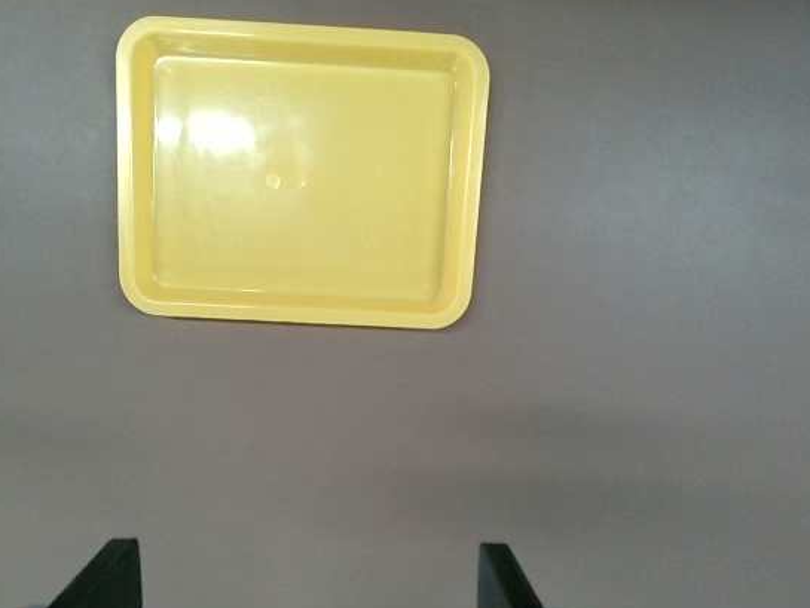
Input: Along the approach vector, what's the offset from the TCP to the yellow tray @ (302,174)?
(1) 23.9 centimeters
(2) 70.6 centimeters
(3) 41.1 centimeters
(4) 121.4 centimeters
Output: (3)
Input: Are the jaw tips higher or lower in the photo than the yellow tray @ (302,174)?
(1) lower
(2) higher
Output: (1)
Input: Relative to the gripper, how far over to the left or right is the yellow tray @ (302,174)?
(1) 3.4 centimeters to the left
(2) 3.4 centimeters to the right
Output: (1)
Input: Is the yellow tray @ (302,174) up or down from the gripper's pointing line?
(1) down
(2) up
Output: (2)
